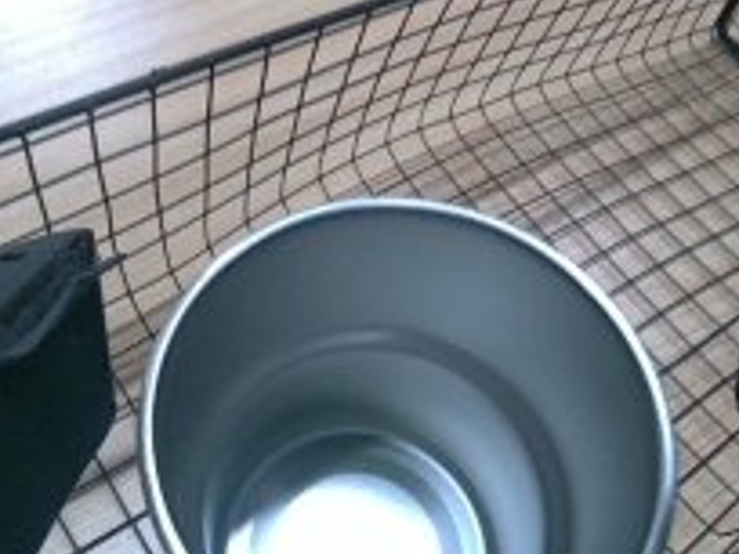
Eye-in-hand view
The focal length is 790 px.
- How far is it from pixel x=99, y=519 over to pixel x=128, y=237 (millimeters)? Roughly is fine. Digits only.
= 82
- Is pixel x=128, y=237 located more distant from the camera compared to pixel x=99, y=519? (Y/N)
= Y
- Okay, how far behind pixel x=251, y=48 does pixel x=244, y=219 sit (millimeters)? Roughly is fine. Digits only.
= 77
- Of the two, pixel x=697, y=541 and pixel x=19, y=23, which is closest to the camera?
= pixel x=697, y=541
